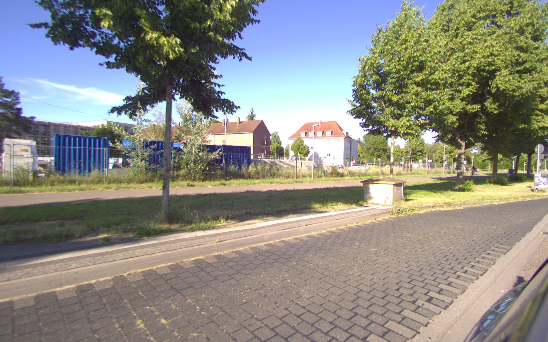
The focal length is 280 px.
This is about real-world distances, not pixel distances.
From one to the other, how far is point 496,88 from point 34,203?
68.9ft

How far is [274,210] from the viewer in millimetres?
7632

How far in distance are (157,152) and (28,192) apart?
6898 mm

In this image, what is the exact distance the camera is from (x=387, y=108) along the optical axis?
467 inches

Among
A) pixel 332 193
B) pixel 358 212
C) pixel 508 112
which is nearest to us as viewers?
pixel 358 212

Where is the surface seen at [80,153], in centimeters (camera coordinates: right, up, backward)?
(-1010, 72, -1505)

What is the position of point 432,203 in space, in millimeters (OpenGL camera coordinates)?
(5528, -1180, -9640)

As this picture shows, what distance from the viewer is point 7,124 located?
53.3 metres

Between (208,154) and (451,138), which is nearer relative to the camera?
(208,154)

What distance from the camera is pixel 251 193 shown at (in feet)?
40.4

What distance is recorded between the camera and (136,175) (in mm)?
15391

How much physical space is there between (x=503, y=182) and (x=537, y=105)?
6.47 m

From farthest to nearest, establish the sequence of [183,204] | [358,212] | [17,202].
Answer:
[17,202], [183,204], [358,212]

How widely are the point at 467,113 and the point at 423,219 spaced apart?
14415 millimetres

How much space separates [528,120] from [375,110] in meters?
18.4

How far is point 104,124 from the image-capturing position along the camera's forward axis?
7461cm

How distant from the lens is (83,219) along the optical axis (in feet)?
21.7

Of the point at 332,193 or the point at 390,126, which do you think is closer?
the point at 390,126

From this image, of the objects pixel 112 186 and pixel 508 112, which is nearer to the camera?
pixel 112 186

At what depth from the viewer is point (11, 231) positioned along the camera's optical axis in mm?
5031

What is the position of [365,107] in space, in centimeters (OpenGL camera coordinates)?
(392, 237, -1164)

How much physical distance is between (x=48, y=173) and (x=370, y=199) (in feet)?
50.4

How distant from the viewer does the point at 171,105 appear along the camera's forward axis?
5.67 m
